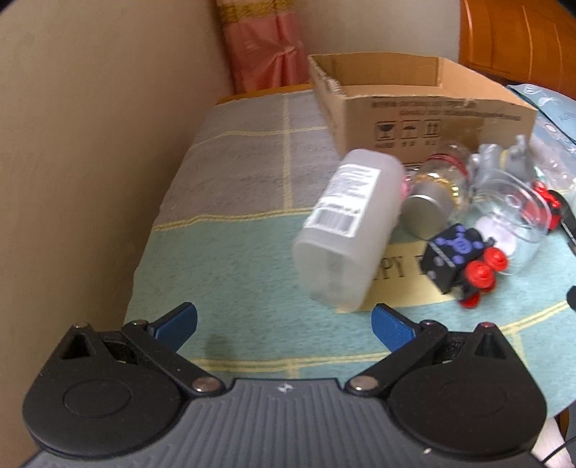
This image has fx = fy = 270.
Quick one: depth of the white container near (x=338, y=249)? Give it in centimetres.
About 11.9 centimetres.
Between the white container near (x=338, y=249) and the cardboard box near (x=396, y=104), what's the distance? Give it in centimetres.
About 15.3 centimetres.
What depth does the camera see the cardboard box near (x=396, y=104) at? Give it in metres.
About 0.189 metres.
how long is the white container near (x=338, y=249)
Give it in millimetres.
About 100 millimetres.
